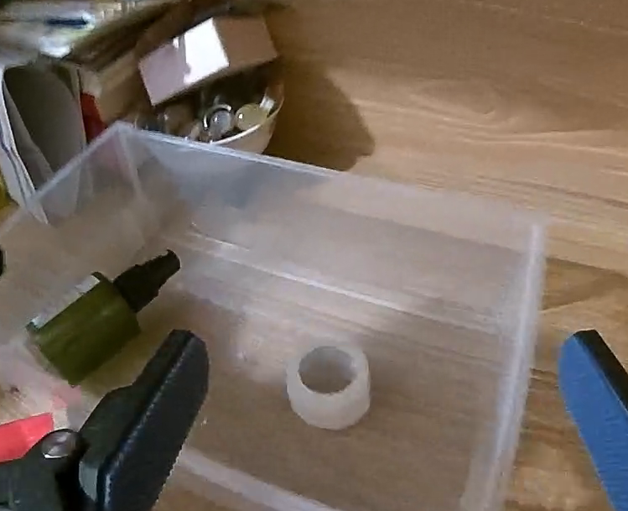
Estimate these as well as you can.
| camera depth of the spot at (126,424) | 82 mm |
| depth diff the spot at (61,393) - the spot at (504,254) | -63 mm |
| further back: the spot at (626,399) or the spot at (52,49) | the spot at (52,49) |
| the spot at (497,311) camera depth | 272 mm |
